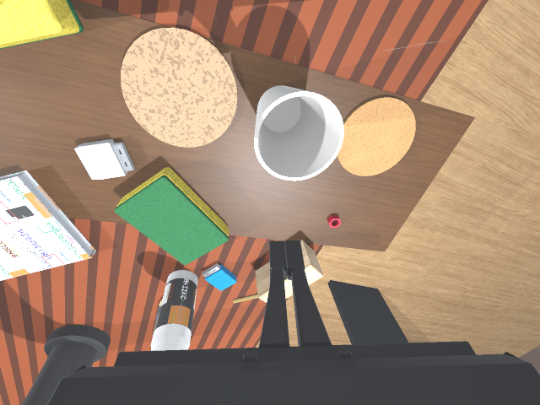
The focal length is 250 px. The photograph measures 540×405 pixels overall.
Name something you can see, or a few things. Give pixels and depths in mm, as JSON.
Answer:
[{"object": "coaster", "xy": [179, 87], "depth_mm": 235}, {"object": "plug", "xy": [105, 159], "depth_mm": 256}, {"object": "bottle", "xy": [175, 312], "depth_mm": 317}, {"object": "sponge", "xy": [173, 217], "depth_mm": 287}, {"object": "cup", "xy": [296, 132], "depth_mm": 259}, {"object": "nut", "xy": [335, 223], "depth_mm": 356}]

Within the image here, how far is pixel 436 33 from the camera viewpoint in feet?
0.796

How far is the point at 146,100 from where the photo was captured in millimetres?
238

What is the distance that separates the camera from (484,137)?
135.5cm

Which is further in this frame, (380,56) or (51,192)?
(51,192)

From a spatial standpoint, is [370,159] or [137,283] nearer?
[370,159]

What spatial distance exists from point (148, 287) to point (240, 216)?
19.1 centimetres

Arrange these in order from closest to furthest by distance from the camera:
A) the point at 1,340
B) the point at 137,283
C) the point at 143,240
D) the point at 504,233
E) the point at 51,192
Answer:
the point at 51,192 < the point at 143,240 < the point at 137,283 < the point at 1,340 < the point at 504,233

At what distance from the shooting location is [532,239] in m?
1.913

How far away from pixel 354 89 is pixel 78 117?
0.897 ft

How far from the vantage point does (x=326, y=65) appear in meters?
0.246

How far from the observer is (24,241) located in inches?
11.57

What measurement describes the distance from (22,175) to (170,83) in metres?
0.183

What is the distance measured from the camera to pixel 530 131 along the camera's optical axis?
54.03 inches

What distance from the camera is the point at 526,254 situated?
2012 millimetres

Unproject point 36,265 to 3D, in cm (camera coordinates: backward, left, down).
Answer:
(-31.5, 29.1, 7.8)

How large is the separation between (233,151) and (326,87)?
0.387 feet

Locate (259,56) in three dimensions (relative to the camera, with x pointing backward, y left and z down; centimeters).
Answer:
(-23.3, 1.0, -13.5)
